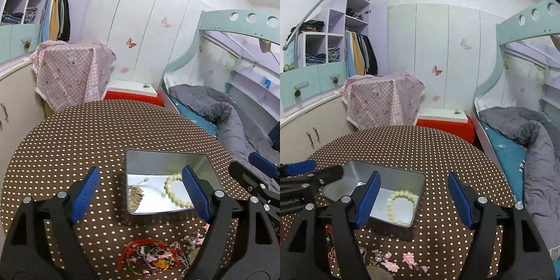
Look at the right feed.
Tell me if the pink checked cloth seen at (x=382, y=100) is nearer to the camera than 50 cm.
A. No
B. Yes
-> A
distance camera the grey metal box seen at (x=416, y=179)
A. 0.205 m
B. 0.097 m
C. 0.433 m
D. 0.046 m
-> A
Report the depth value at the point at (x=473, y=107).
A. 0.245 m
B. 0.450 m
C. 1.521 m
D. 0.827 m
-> C
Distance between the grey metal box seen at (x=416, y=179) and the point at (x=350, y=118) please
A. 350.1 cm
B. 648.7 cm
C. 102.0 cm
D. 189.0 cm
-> C
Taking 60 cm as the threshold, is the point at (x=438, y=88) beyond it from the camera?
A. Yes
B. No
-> A
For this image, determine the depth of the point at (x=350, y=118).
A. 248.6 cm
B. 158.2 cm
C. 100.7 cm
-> C
